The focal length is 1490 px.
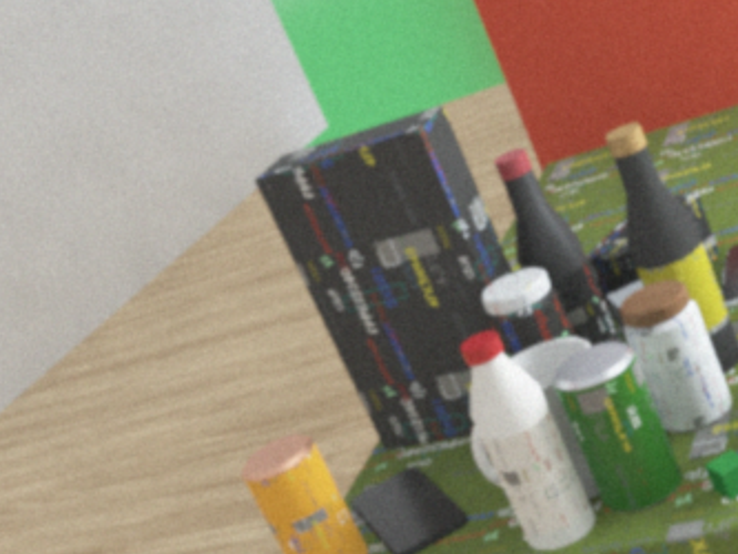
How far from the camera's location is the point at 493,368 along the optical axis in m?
1.115

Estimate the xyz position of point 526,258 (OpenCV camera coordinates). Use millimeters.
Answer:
(143, -17, 1351)

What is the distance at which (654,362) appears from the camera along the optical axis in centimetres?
120.4

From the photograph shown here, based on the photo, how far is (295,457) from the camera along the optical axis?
1212 millimetres

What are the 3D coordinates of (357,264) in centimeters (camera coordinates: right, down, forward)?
(-1.0, -1.1, 136.6)

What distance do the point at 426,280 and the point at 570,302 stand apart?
13.4 centimetres

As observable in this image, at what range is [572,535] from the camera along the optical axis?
1.144 meters

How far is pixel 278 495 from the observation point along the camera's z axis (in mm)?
1212

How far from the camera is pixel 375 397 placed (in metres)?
1.429

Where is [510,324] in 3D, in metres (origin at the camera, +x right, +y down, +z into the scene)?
(0.122, 0.041, 1.275)

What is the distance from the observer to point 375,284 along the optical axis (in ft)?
4.488

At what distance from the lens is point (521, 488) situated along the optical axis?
1.134 meters

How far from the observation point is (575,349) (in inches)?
48.52
